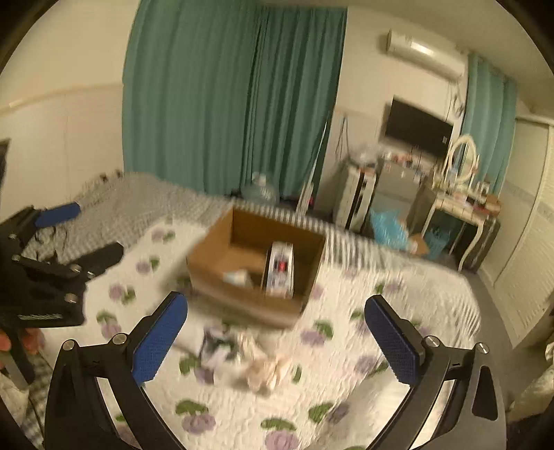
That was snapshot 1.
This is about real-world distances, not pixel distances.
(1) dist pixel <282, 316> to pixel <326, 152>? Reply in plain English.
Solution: The distance is about 197.5 cm.
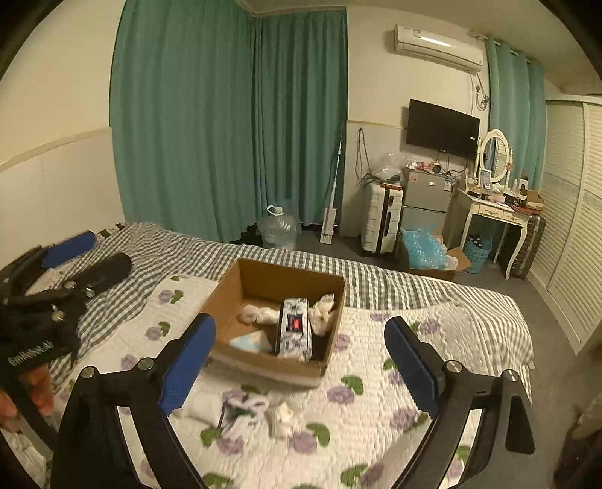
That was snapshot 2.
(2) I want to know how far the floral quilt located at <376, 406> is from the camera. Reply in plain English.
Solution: Looks like 30.0 cm.
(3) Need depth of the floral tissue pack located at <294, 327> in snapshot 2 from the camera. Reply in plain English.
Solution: I'd say 34.7 cm.
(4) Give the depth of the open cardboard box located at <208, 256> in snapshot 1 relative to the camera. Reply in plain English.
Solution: About 40.8 cm.
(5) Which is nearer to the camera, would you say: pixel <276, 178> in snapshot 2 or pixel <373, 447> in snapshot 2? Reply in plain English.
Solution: That's pixel <373, 447> in snapshot 2.
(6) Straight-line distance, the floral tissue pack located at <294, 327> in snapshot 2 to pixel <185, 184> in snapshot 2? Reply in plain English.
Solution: Around 133.7 cm, point to point.
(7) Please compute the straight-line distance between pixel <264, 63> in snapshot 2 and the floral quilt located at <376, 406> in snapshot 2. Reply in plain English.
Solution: Around 245.0 cm.
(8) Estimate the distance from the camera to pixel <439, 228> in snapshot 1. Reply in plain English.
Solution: It's 181.4 cm away.
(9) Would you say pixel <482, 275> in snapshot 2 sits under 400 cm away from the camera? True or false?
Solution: True
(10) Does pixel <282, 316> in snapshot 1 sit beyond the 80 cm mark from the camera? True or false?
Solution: False
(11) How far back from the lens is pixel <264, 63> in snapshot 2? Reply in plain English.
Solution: The camera is 161.2 cm from pixel <264, 63> in snapshot 2.
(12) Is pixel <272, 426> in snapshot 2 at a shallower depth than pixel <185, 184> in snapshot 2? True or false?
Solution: True
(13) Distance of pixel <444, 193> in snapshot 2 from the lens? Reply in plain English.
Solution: It's roughly 153.6 cm from the lens.
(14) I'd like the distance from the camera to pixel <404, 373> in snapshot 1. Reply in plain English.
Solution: Looks like 6.0 cm.
